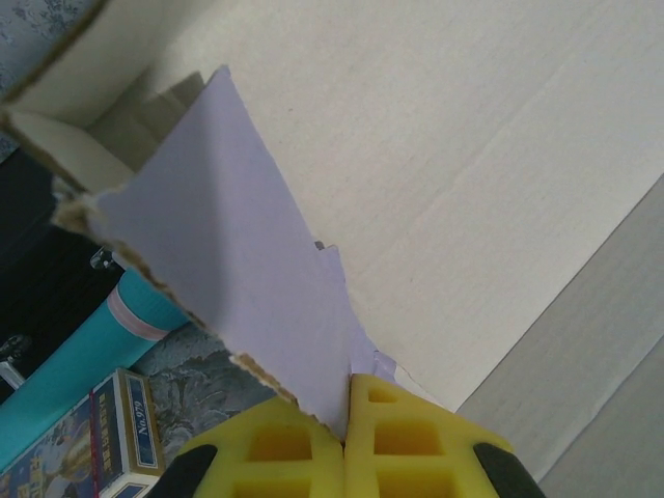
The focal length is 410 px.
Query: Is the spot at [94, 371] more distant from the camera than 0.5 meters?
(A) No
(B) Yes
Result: A
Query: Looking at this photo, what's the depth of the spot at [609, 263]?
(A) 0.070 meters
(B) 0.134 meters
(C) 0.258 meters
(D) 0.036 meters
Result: B
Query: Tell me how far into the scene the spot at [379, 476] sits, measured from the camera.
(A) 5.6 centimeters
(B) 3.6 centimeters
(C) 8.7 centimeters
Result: A
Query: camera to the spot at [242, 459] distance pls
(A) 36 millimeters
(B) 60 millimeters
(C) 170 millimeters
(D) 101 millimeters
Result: B
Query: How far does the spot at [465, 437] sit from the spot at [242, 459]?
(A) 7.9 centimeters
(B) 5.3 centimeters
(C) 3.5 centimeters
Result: C
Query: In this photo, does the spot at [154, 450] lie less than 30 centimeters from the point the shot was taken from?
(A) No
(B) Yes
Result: B
